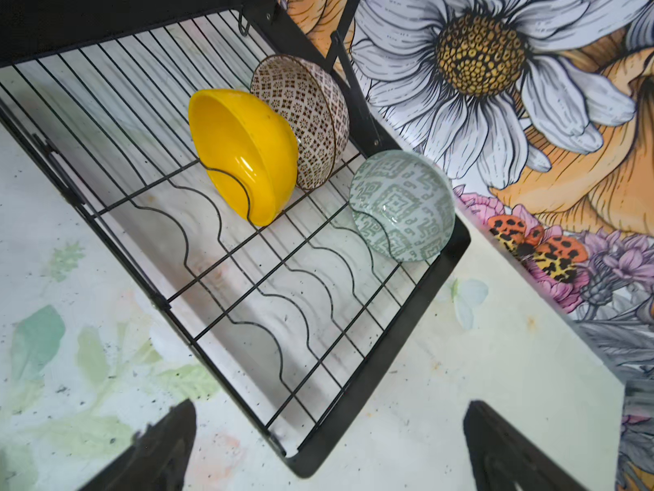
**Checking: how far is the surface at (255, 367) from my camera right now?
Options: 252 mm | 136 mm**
252 mm

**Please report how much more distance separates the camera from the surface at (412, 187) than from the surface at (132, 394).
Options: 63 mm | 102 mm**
102 mm

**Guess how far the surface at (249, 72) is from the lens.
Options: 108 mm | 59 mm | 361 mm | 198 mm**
361 mm

